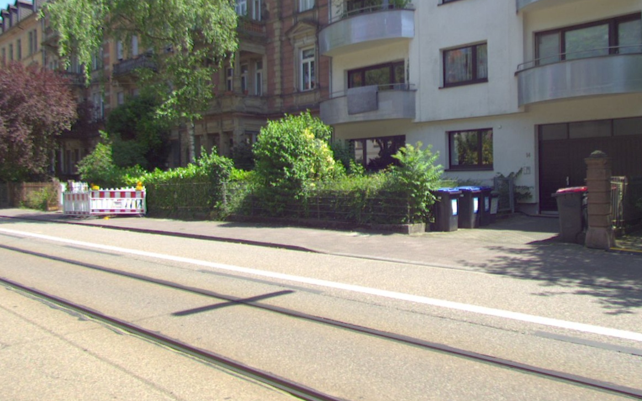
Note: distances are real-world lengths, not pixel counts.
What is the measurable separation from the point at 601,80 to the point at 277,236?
9709 mm

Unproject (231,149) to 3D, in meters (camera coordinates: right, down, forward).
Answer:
(-4.66, -2.66, 29.52)

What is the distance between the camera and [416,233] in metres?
13.5

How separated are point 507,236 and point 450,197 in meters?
1.74

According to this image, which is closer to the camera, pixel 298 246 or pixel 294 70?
pixel 298 246

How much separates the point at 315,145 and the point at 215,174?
13.7 feet

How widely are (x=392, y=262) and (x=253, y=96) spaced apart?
1837cm

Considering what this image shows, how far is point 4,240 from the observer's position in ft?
57.6

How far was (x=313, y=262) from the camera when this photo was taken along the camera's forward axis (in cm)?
1136

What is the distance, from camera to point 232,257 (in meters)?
12.2

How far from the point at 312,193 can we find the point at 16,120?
24.7 m

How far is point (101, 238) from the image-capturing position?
1761 cm

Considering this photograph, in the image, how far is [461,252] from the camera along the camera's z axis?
11271 mm

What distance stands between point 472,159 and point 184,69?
12.8 metres

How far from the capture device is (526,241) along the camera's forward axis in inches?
483

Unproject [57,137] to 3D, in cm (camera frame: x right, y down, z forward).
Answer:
(-1580, -376, 3470)

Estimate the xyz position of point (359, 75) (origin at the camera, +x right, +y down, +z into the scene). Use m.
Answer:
(1.60, -4.97, 22.34)

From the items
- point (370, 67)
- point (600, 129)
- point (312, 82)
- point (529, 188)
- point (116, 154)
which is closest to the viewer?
point (529, 188)

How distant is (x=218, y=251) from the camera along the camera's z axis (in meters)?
13.4

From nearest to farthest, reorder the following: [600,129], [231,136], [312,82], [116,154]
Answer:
1. [600,129]
2. [312,82]
3. [231,136]
4. [116,154]

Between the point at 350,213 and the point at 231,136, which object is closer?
the point at 350,213

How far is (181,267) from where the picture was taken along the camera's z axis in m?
10.7
